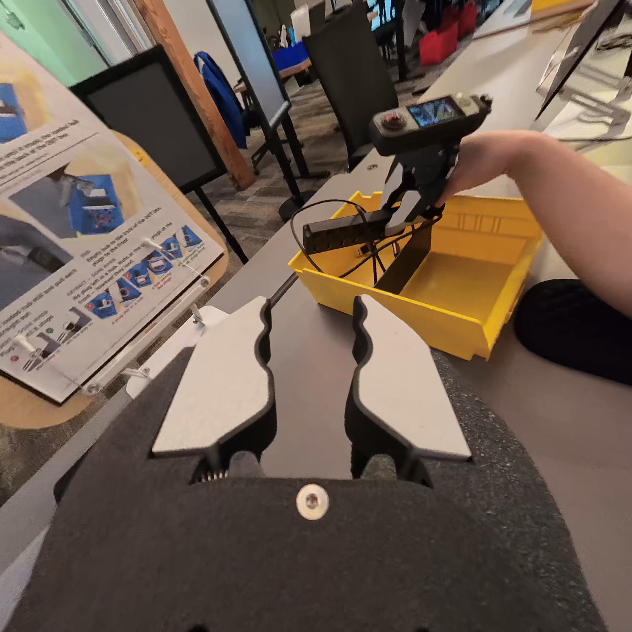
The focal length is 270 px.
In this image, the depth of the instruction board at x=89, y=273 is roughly 33.0 centimeters.
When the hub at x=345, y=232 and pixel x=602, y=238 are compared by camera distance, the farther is the hub at x=345, y=232.
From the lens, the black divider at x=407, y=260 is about 41.3 centimeters away.
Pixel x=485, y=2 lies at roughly 402.1 centimeters from the camera.
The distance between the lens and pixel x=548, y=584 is 4.3 centimeters.
